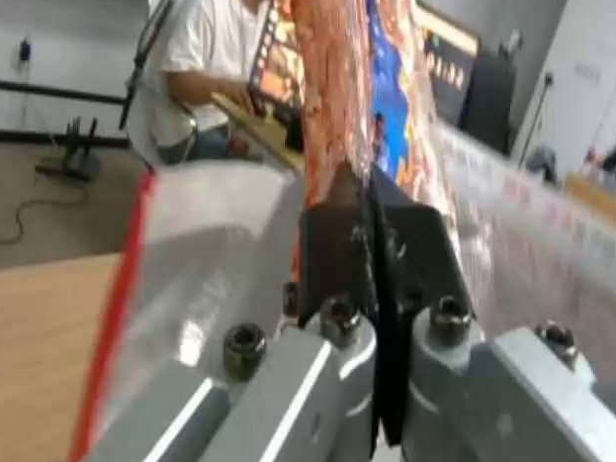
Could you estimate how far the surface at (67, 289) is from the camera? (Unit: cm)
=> The depth is 63.0 cm.
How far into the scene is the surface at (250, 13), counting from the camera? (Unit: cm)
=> Somewhere near 204.8 cm.
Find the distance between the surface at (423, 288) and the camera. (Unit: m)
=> 0.105 m.
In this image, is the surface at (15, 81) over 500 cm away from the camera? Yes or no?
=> no
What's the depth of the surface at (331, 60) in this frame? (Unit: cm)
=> It's roughly 13.5 cm from the lens.
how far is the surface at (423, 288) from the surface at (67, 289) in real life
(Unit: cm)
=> About 62.5 cm apart.
